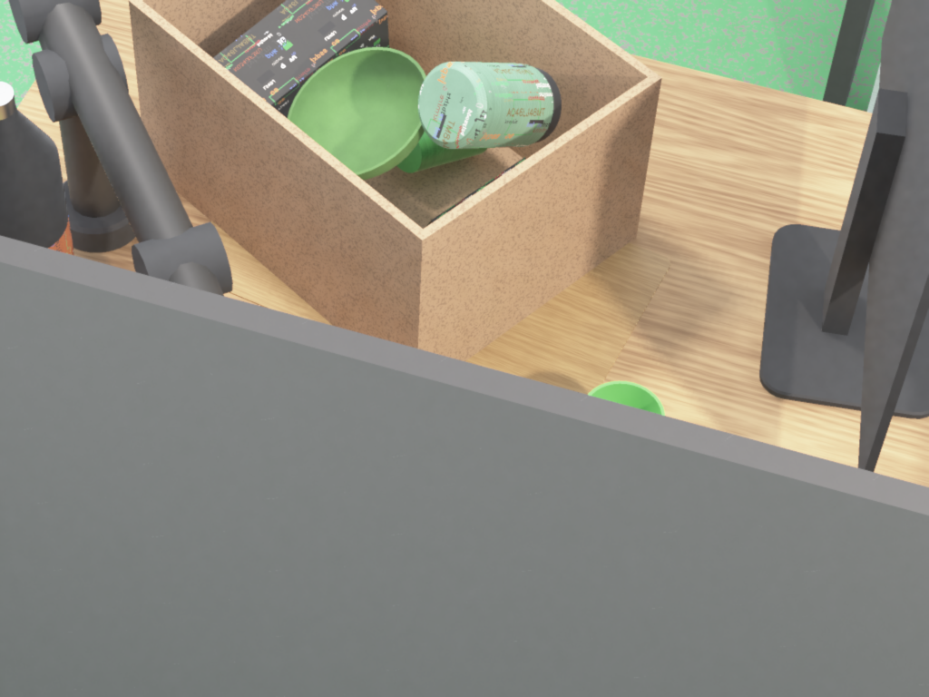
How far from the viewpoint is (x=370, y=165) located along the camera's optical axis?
1959 millimetres

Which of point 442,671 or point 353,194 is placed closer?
point 442,671

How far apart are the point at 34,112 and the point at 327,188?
1.492 feet

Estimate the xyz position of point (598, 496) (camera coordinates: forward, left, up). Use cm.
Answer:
(130.7, -8.3, -9.2)

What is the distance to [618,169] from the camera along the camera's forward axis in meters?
1.982

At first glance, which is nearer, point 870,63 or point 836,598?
point 836,598

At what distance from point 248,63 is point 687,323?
489 mm

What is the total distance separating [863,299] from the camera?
205.4 cm

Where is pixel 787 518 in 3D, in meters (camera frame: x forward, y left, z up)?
(1.265, -0.193, -0.102)

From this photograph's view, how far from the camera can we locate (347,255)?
1.913 m

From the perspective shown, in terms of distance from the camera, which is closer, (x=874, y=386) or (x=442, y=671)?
(x=442, y=671)

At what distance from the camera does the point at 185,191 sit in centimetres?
210.1

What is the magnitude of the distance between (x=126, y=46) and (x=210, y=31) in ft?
0.684

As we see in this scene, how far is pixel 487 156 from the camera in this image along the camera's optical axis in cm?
216.2

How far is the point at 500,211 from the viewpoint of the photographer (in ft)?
6.116

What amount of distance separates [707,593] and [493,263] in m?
0.626

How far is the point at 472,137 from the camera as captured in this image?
6.136ft
